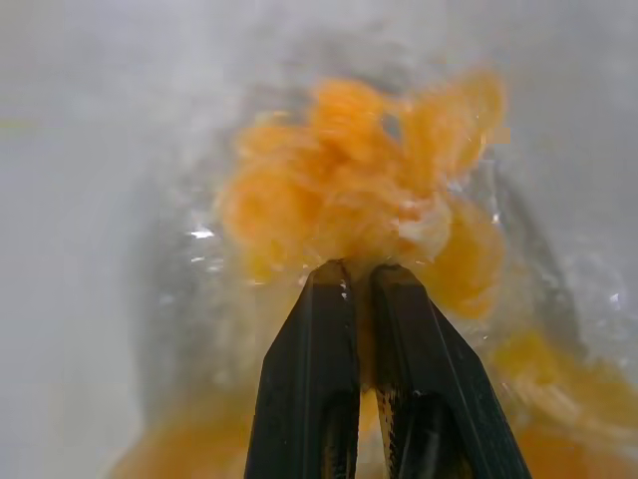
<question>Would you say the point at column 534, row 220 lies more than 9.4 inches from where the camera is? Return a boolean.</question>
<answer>False</answer>
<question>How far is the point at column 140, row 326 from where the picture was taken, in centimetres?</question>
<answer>12.2</answer>
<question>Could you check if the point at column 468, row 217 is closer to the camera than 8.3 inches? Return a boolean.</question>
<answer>True</answer>
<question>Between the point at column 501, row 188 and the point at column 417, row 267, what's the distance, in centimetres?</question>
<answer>3.7</answer>
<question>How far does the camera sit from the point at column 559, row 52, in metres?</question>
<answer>0.120</answer>
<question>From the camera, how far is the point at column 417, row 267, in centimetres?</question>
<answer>9.7</answer>
